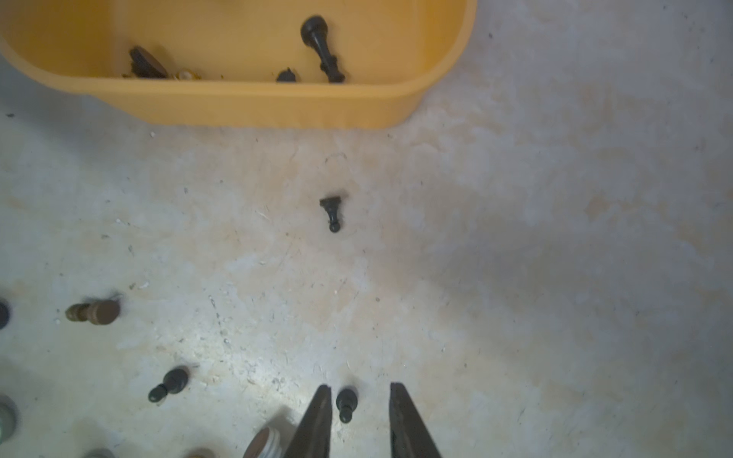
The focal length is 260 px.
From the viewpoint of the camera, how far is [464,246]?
0.20m

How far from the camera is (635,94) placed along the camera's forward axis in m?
0.20

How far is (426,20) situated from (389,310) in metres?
0.20

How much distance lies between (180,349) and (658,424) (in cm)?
36.7

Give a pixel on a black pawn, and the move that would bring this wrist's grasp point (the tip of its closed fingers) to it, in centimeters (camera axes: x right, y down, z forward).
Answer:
(346, 403), offset (-1.1, 5.7, 8.5)

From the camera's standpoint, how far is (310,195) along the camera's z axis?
19.1 cm

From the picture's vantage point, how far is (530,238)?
19.7 cm

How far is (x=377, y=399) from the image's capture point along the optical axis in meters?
0.19

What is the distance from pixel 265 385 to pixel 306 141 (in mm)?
170

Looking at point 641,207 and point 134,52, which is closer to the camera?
point 134,52

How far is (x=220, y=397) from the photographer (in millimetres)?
186

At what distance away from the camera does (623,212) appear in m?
0.20

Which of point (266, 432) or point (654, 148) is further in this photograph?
point (654, 148)

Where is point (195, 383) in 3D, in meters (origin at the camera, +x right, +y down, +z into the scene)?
(-0.121, 0.097, 0.186)

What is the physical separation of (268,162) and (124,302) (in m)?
0.14

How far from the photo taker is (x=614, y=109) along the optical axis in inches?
7.92

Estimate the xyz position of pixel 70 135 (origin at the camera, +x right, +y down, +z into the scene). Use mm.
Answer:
(-210, -70, 185)
